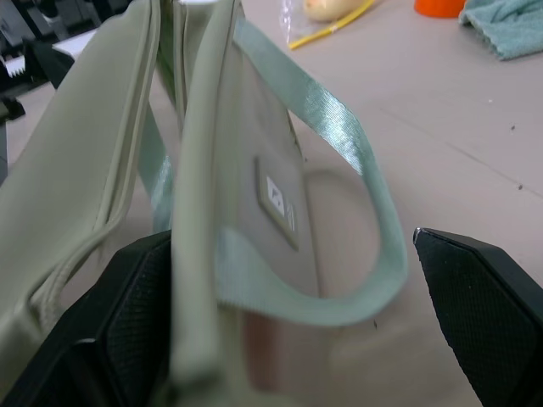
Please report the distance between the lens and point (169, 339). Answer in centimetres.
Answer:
7.3 cm.
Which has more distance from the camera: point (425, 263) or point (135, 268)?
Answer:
Point (425, 263).
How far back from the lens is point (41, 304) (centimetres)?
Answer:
6.8 cm.
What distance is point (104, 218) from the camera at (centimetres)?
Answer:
8.4 cm.
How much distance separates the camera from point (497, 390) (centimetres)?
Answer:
6.6 cm.
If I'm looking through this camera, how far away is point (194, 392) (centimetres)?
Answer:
6.6 cm.
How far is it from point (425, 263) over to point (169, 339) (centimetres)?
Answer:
7.3 cm.
